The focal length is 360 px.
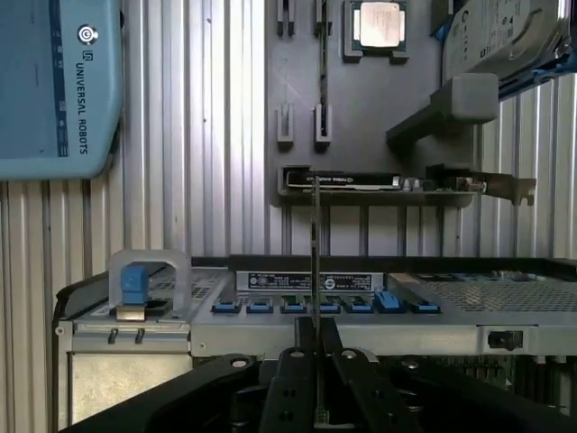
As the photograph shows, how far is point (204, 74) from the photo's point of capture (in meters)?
0.35

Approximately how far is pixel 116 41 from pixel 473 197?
0.38 meters

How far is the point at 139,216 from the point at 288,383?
0.31m

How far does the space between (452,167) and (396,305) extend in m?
0.16

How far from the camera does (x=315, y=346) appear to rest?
0.12 metres

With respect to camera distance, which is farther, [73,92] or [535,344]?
[73,92]

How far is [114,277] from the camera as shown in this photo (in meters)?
0.21

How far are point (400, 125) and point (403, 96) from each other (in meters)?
0.06

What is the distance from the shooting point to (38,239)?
1.150 ft

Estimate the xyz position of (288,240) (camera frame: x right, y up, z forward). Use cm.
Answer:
(0.1, -2.0, 36.1)

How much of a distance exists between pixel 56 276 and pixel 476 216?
434 millimetres

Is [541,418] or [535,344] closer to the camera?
[541,418]

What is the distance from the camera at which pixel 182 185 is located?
1.164ft

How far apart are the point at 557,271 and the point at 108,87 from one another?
44.7 cm

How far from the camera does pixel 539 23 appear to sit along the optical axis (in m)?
0.22

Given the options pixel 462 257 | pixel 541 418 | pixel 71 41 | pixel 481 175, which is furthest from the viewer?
pixel 462 257

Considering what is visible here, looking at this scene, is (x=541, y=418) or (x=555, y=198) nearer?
(x=541, y=418)

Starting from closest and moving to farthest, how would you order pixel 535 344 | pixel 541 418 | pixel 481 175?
1. pixel 541 418
2. pixel 535 344
3. pixel 481 175

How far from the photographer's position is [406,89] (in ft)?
1.15

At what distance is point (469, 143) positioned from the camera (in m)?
0.36

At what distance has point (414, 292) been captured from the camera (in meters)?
0.27

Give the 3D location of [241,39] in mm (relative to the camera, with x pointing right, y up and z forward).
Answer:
(-47, 182, 353)

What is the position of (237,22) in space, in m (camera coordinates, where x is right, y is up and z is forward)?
(-0.050, 0.199, 0.353)
